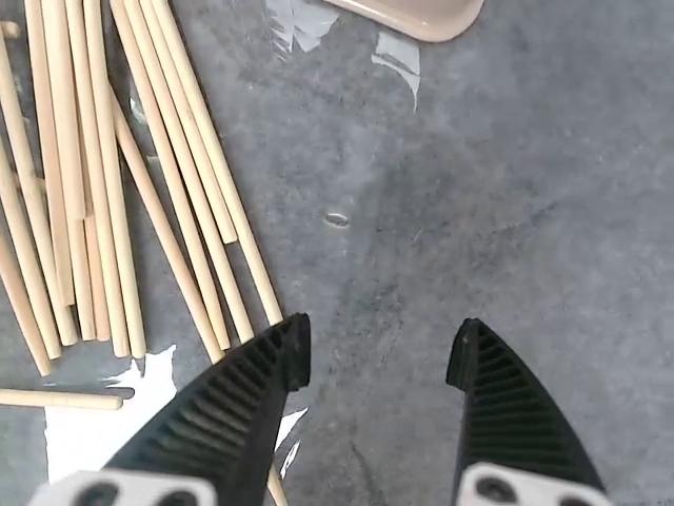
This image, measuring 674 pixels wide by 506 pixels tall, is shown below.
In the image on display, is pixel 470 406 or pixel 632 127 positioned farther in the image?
pixel 632 127

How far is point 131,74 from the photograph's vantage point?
0.619ft

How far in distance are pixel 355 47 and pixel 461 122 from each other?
0.169ft

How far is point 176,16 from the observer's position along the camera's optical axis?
18.8cm

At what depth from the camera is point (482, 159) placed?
0.191 metres

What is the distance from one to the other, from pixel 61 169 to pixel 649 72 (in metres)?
0.234

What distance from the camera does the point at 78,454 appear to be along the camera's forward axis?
0.640 ft

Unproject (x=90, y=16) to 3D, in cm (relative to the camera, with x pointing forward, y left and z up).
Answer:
(18.0, 9.7, 9.0)

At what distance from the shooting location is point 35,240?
18.4 cm

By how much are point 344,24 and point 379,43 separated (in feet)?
0.051

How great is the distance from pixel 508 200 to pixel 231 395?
13.9cm

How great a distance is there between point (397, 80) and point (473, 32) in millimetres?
35

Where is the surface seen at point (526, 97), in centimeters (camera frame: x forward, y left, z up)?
(19.0, -7.1, 6.2)

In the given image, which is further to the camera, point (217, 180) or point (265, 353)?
point (217, 180)

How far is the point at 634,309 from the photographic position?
195 millimetres

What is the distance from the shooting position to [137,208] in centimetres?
19.1

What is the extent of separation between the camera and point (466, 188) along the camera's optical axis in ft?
0.629

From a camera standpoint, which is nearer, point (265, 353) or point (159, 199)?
point (265, 353)

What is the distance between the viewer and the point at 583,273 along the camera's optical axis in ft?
0.637

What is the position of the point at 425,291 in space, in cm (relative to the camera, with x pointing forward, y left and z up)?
(19.4, -3.2, -1.5)

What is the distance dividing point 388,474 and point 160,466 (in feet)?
0.454
